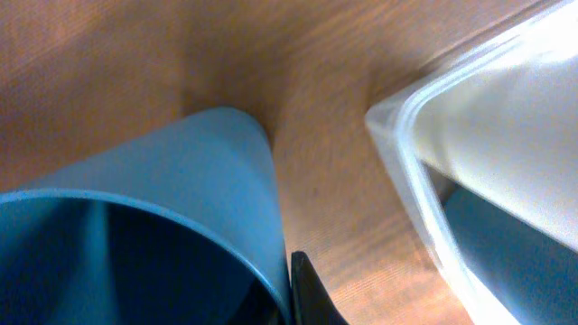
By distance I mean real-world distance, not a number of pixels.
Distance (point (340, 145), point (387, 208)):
66 millimetres
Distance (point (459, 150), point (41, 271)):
176 millimetres
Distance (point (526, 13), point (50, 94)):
355 millimetres
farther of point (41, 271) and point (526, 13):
point (526, 13)
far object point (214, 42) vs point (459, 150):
point (214, 42)
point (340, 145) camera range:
228 millimetres
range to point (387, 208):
239 millimetres
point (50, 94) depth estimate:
217 millimetres
